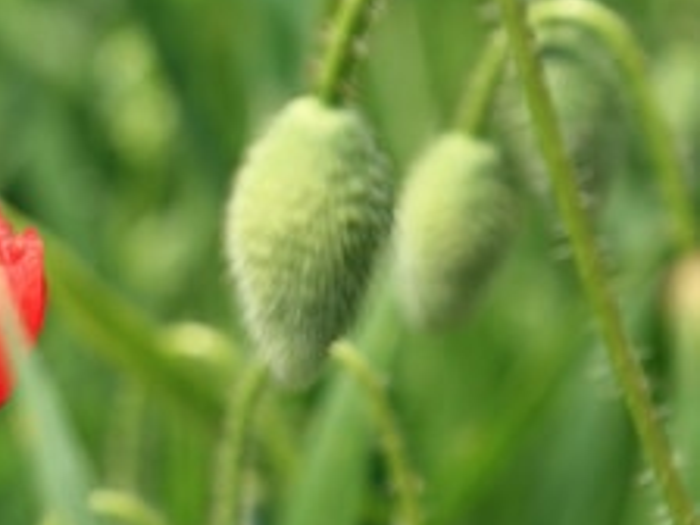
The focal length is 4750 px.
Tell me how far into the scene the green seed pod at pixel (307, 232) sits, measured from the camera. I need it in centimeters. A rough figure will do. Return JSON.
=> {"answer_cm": 39}
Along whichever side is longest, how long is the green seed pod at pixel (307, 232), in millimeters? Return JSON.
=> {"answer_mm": 24}
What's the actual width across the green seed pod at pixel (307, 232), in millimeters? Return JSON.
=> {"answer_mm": 13}
